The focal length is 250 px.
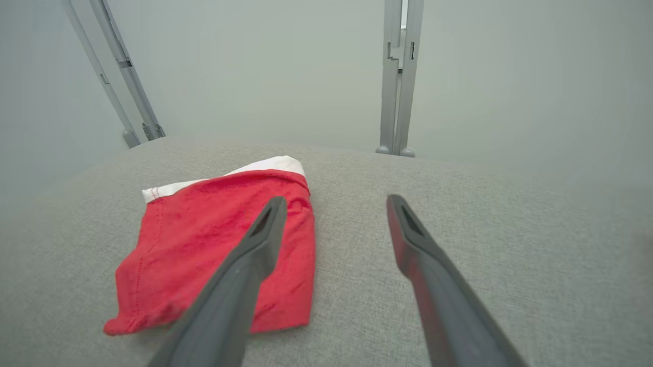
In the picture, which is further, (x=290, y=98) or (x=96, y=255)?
(x=290, y=98)

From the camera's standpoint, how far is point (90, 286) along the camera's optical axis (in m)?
0.24

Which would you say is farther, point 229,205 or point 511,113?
point 511,113

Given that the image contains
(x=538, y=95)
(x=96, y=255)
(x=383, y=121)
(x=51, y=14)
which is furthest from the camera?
(x=51, y=14)

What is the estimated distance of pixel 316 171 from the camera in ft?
1.21

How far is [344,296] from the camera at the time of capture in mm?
204

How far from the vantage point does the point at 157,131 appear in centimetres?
111.0

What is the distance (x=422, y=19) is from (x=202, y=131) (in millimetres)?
857

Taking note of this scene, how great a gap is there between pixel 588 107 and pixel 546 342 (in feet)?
1.86

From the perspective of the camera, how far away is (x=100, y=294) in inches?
9.03

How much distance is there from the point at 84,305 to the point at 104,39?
3.671 ft

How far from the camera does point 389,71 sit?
2.006 ft

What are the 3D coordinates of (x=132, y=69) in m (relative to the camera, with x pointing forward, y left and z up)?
(0.978, 0.771, 0.454)

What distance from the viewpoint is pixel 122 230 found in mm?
297

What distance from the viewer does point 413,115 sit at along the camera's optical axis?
2.118ft

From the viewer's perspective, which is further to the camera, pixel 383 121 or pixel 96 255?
pixel 383 121

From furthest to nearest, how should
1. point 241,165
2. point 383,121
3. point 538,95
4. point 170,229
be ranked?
point 383,121, point 538,95, point 241,165, point 170,229

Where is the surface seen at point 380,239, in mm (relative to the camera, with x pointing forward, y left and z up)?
(249, -54, -56)

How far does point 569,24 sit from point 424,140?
13.63 inches

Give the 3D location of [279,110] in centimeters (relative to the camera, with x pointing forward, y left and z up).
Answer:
(80.1, 14.6, 23.0)

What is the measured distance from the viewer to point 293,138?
84.0 cm

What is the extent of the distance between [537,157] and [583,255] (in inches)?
18.22

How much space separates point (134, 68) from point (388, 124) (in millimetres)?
1017
